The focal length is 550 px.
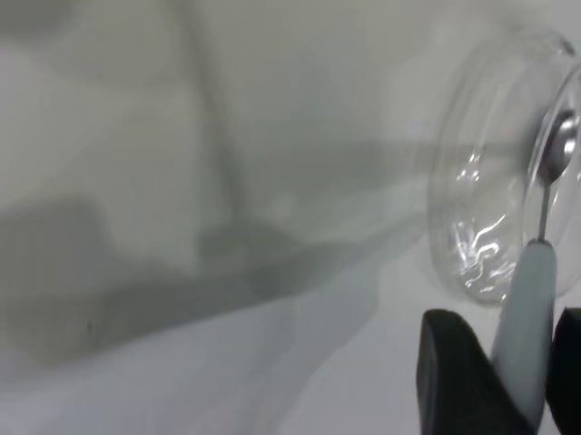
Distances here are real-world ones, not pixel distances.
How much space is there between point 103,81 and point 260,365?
7.8cm

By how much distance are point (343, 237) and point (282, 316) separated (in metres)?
0.027

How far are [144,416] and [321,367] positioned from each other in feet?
0.179

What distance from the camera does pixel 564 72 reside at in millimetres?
211

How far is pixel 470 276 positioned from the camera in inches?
8.07

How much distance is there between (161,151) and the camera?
107mm

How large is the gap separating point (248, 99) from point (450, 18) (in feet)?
0.244

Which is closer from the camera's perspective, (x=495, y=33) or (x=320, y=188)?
(x=320, y=188)

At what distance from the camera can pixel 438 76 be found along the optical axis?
0.161m

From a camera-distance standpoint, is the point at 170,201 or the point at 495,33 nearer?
the point at 170,201

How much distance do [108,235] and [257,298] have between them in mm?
42

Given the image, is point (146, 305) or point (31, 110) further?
point (146, 305)

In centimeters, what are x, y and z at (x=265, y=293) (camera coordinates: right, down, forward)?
(-0.8, 1.7, 13.5)

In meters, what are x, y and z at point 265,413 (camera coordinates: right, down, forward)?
(-0.008, 0.050, 0.146)

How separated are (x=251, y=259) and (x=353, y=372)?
0.061 meters

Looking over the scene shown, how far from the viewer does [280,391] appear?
0.148 m

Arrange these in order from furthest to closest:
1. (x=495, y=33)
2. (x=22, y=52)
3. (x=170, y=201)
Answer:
(x=495, y=33) → (x=170, y=201) → (x=22, y=52)

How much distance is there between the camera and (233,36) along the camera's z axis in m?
0.112

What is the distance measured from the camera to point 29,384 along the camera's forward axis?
101mm

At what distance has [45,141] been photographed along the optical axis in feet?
0.303

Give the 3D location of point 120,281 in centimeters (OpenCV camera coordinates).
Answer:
(-3.4, 1.1, 10.8)

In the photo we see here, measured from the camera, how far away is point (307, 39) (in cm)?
12.5

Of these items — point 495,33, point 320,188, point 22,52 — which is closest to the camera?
point 22,52
